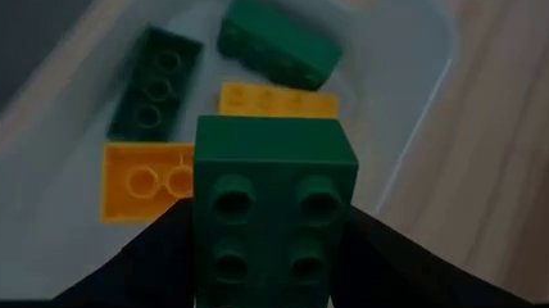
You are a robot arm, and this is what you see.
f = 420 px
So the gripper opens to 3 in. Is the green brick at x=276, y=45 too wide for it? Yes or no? no
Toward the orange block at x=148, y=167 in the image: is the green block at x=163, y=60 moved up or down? down
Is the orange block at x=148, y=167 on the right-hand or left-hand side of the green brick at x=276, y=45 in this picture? left
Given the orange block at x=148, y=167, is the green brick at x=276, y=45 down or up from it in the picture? up
